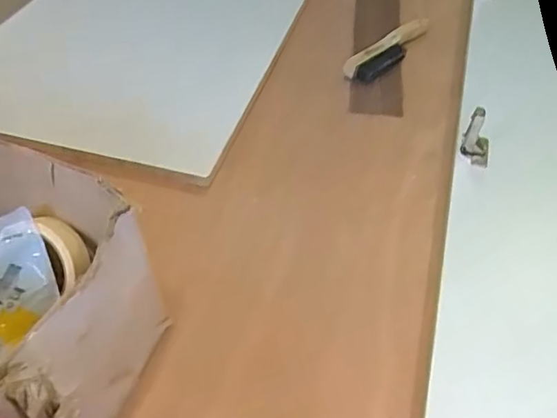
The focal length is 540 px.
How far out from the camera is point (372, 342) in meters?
0.555

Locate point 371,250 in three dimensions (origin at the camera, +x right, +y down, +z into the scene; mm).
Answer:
(111, 49, 647)

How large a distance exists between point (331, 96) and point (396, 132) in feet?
0.419

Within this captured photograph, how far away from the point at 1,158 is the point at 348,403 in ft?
1.315

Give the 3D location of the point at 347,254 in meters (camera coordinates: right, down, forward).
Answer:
(0.082, 0.053, 0.637)

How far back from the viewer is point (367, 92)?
0.888 m

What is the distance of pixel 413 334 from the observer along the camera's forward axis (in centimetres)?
56.3

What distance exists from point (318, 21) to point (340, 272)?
0.579 meters

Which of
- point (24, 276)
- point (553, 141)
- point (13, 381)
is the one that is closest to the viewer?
point (13, 381)

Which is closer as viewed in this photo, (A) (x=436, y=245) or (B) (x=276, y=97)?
(A) (x=436, y=245)

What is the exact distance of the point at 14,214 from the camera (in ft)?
1.640

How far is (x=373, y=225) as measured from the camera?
67.8cm

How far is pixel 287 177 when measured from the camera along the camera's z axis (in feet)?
2.378

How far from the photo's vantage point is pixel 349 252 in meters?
0.640

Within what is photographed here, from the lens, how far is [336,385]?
1.721 ft

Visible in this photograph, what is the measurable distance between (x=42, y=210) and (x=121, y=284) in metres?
0.137

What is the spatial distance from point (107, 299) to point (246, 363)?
16.9cm

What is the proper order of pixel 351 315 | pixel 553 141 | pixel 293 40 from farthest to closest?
pixel 293 40 > pixel 553 141 > pixel 351 315

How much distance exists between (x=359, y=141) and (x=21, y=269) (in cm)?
49.7

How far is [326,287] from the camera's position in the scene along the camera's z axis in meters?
0.595

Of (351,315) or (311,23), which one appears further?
(311,23)

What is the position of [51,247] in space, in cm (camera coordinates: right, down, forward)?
(-20.9, 3.6, 49.6)

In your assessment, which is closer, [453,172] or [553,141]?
[453,172]
